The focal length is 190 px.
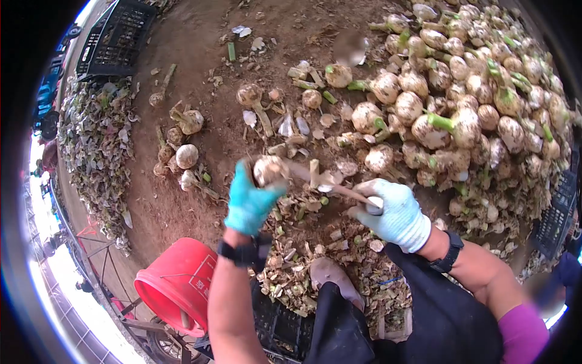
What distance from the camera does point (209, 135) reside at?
39.1 centimetres

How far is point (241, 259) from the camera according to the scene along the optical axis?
244 millimetres

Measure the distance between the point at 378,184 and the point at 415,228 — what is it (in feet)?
0.25

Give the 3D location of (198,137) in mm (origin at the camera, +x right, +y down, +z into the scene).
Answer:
(-274, -124, 396)

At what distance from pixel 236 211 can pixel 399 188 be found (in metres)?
0.22

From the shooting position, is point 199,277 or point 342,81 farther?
point 199,277

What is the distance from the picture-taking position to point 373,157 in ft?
1.09

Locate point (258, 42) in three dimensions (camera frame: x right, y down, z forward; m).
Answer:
(-0.110, -0.320, 0.311)

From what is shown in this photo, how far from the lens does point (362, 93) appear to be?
0.33 m

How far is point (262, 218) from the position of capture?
0.837ft

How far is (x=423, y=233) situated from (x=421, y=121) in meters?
0.17

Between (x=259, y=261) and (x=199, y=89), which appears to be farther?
(x=199, y=89)

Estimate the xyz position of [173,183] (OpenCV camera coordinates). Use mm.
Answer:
(-400, -12, 451)

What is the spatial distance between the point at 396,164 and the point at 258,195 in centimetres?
28.6

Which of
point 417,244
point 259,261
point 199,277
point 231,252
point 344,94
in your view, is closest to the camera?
point 417,244

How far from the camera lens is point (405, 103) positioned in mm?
249

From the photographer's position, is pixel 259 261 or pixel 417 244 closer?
pixel 417 244

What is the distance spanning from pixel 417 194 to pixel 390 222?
224 mm

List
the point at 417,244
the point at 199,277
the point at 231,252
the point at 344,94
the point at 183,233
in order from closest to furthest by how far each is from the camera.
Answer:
the point at 417,244, the point at 231,252, the point at 344,94, the point at 199,277, the point at 183,233

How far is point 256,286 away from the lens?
472 mm

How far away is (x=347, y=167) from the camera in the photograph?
369 mm

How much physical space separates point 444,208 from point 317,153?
1.154 ft

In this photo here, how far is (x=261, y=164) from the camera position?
0.28m
